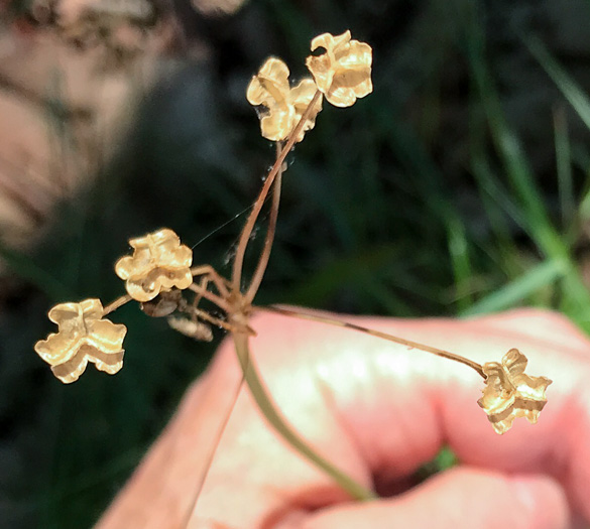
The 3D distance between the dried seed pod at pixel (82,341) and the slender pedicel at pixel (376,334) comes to 0.04 m.
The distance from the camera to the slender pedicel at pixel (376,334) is 0.14 m.
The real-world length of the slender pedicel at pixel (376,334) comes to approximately 0.03 m.
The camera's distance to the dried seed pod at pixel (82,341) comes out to 0.13 m.
